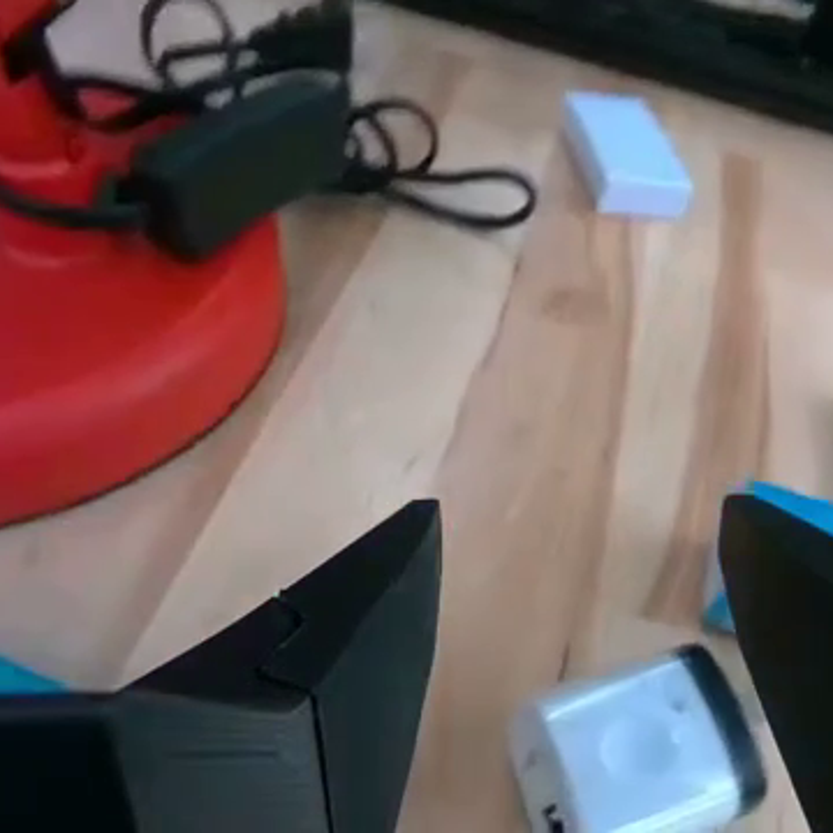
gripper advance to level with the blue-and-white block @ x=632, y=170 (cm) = 18.6
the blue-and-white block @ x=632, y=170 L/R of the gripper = right
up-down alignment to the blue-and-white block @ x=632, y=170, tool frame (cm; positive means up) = 4.1
